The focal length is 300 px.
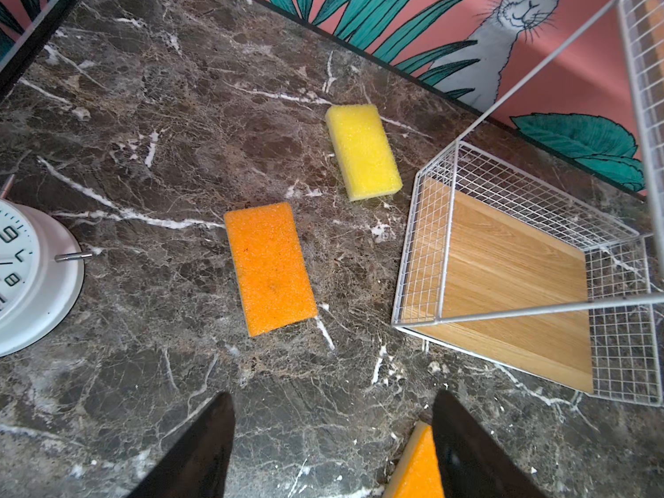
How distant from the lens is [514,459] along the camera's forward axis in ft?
1.149

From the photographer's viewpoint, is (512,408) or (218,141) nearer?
(218,141)

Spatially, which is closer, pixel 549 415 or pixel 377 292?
pixel 377 292

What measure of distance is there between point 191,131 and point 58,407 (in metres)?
0.262

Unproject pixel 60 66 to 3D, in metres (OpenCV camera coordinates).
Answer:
(-0.279, -0.176, 0.299)

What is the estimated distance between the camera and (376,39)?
0.446 m

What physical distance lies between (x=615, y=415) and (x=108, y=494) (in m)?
0.587

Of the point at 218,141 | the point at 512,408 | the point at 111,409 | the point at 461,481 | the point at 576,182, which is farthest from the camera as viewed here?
the point at 576,182

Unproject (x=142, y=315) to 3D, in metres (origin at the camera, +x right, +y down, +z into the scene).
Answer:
(-0.171, 0.056, 0.271)

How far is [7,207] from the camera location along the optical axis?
0.215 meters

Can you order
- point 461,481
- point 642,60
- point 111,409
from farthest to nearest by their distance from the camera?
point 111,409 > point 642,60 > point 461,481

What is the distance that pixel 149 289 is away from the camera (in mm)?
278

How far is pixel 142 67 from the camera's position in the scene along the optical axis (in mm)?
325

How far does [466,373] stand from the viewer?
1.179 ft

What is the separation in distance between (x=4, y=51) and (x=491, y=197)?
24.41 inches

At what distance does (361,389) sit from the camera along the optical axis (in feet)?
1.029

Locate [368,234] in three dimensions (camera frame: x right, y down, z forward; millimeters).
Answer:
(44, -18, 364)

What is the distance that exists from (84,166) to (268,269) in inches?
7.88

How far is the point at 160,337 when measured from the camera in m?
0.271

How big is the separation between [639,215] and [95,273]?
839 millimetres

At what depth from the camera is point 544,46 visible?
0.408 metres

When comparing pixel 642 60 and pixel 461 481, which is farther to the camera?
pixel 642 60

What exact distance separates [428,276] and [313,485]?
9.10 inches
